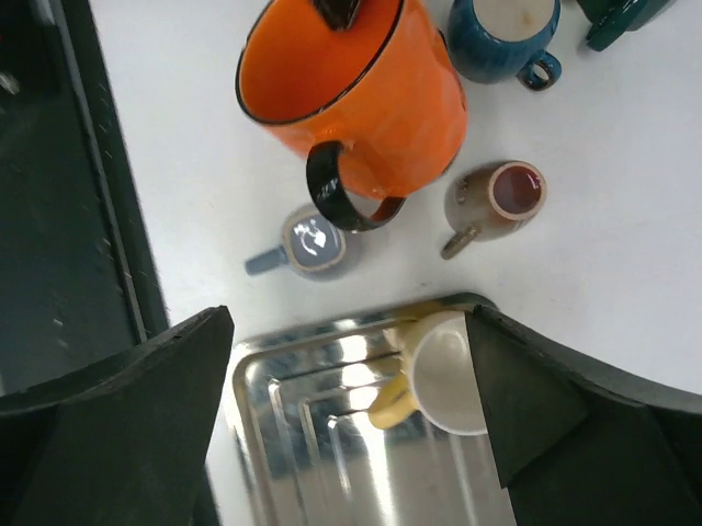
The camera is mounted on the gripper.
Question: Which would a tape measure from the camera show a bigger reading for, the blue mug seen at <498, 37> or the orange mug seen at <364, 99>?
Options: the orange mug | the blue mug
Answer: the blue mug

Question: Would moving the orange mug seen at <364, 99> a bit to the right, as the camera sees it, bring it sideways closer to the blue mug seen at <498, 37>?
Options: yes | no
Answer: yes

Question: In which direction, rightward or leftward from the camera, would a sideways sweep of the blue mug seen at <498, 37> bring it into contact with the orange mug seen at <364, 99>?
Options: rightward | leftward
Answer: leftward

